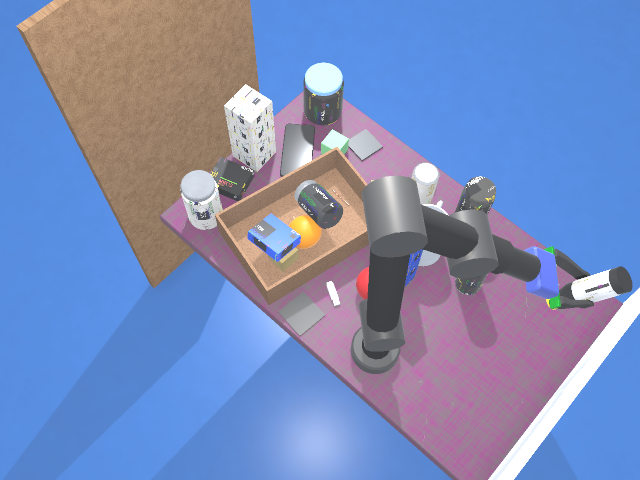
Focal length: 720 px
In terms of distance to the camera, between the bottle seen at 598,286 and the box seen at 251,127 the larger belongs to the box.
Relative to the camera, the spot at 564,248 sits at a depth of 2.35m.
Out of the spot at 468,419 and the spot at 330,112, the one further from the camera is the spot at 330,112.
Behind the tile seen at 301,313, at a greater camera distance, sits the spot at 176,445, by 0.62m.
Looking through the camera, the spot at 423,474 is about 2.03m away.
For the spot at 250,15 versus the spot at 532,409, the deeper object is the spot at 250,15.
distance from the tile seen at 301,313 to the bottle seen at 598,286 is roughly 0.56m
